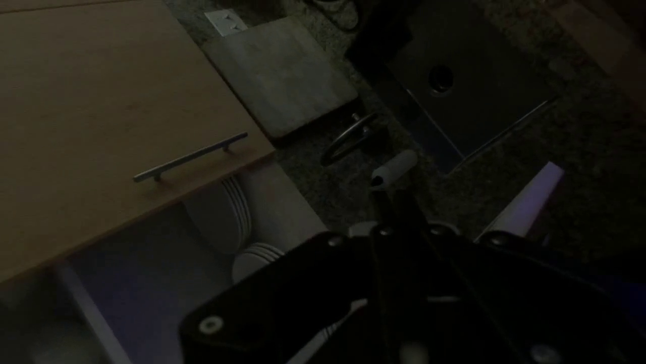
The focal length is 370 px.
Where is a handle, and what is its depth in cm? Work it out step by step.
Pixel: (153, 172)
Edge pixels: (137, 182), (248, 135)
Apparent size = √((248 − 137)² + (182 − 135)²) = 121 px
Actual size ≈ 19.8 cm
Distance from the camera = focal length × actual size / apparent size = 370 × 19.8 / 121 = 60.5 cm
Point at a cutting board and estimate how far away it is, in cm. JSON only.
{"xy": [288, 84], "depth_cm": 119.0}
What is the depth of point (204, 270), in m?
0.764
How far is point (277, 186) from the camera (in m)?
0.681
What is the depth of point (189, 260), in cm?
76.2
